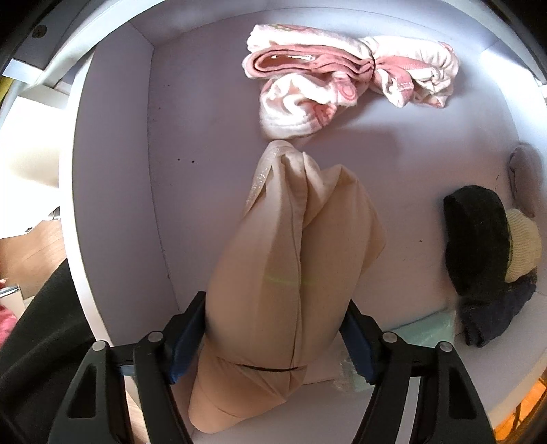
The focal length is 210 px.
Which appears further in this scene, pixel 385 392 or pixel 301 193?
pixel 301 193

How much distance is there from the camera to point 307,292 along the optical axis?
0.090 metres

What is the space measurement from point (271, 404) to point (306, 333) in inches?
2.01

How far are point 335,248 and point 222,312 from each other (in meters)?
0.060

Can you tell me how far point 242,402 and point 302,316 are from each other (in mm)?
62

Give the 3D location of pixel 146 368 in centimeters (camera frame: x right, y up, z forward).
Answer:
(-4.3, -4.5, 5.2)

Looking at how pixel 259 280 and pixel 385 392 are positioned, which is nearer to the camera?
pixel 385 392

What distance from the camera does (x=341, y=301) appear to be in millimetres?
92

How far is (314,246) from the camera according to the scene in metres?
0.093

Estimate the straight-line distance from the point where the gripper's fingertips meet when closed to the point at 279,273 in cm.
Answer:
4.8

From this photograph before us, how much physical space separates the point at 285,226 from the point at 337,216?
27 mm

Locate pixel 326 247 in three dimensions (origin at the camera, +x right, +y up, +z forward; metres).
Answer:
(0.024, -0.004, 0.093)

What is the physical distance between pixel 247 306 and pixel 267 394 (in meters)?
0.053

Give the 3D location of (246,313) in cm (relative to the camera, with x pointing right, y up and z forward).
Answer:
(-1.1, -3.3, 8.8)

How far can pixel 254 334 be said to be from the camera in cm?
8.7

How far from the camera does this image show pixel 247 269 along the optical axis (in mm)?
90

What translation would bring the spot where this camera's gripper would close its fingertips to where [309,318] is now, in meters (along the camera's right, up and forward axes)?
(0.017, -0.002, -0.041)

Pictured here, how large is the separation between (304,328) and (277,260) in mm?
34

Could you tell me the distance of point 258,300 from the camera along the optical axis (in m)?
0.087

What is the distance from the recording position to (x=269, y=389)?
0.290 feet

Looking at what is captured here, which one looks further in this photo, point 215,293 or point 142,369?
point 215,293

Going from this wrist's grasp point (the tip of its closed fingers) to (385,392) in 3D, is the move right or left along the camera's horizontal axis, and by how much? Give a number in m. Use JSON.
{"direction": "right", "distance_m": 0.036}

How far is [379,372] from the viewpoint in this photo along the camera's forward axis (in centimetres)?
5.6

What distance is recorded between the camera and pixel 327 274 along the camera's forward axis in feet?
0.298
